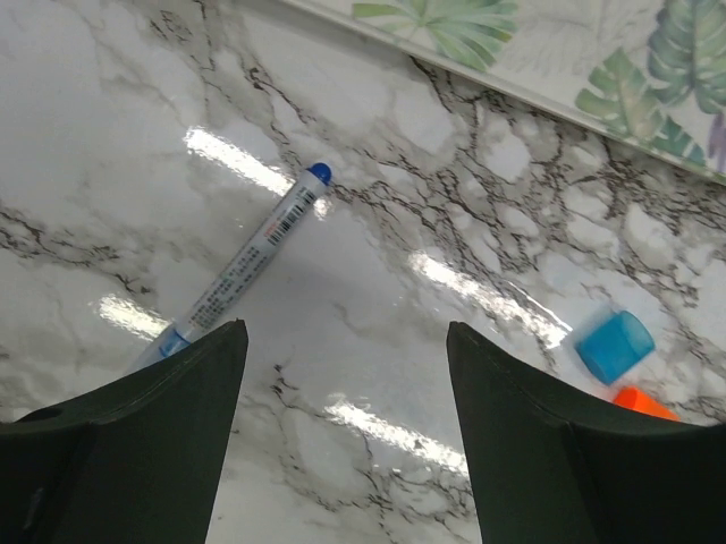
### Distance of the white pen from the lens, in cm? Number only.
18.2

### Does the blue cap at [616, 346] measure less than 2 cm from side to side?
No

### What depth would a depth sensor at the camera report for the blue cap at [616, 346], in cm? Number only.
21.7

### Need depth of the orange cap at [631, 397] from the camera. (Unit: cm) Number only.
22.7

